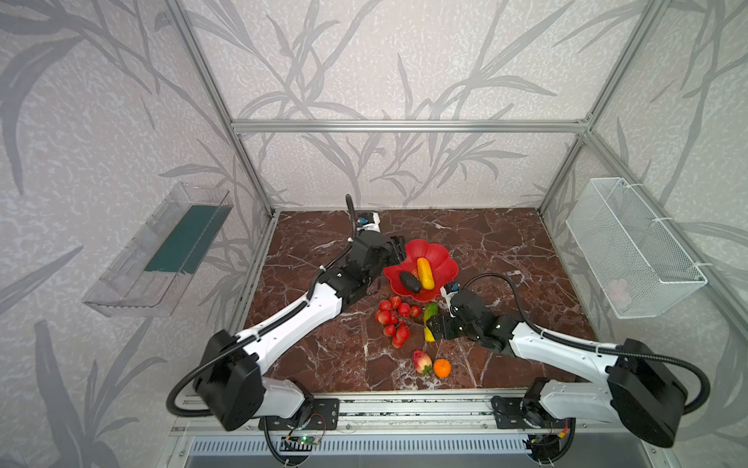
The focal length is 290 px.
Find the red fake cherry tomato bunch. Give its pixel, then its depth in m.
(393, 314), 0.877 m
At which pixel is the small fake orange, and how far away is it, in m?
(442, 367), 0.792 m
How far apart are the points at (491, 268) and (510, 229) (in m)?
0.230
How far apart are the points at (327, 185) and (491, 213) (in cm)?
71.0
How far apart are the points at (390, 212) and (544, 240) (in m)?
0.636
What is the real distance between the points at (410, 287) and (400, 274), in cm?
5.8
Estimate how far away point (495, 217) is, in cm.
121.8
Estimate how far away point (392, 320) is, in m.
0.882
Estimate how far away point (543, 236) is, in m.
1.163
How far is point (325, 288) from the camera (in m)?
0.553
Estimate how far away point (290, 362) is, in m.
0.840
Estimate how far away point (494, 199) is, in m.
1.257
